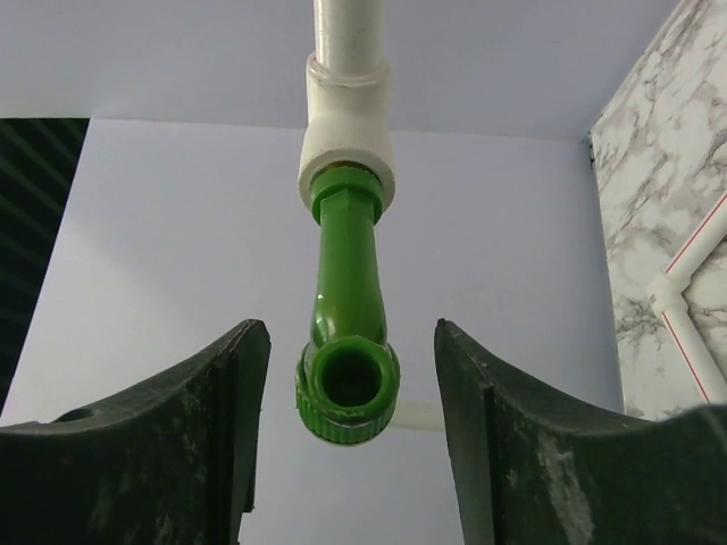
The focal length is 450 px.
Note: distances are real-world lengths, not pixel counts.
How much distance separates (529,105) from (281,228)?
1.557 ft

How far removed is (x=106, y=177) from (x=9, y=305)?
2100 millimetres

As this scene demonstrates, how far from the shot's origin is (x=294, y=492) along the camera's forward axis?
2.031 ft

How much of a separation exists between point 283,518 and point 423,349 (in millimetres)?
311

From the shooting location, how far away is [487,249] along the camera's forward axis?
756mm

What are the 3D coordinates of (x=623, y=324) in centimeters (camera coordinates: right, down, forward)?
(36.5, 6.9, 63.0)

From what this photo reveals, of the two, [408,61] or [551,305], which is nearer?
[408,61]

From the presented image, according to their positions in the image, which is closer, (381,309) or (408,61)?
(381,309)

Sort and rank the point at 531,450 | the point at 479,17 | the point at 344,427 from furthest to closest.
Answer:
the point at 479,17 > the point at 344,427 > the point at 531,450

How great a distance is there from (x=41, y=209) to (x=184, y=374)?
9.051ft

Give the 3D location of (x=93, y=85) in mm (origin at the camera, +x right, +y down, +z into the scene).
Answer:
(-468, -325, 752)

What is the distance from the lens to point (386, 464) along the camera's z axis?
2.085 feet

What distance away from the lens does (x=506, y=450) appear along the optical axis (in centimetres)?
7.4

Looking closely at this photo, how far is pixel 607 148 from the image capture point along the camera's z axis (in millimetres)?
710

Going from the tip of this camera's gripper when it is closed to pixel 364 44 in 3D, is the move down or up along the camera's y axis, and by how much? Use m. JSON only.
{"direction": "up", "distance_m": 0.102}

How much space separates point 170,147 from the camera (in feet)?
2.658

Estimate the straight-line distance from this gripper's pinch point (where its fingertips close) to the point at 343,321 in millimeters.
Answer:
29

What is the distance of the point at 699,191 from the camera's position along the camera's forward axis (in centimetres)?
49.8

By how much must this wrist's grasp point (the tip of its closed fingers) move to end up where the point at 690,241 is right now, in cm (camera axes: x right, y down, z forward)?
(34.9, -5.6, 31.9)

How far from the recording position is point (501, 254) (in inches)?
29.67

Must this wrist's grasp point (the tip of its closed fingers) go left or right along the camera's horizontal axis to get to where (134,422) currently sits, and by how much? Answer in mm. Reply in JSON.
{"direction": "left", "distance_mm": 31}

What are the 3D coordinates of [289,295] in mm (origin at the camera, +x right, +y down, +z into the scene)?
(-125, 32, 718)

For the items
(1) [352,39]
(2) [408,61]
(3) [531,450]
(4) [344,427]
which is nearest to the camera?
(3) [531,450]

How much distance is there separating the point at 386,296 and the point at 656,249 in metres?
0.374

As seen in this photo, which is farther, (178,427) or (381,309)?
(381,309)

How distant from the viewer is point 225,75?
0.719m

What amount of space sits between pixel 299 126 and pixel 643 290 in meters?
0.629
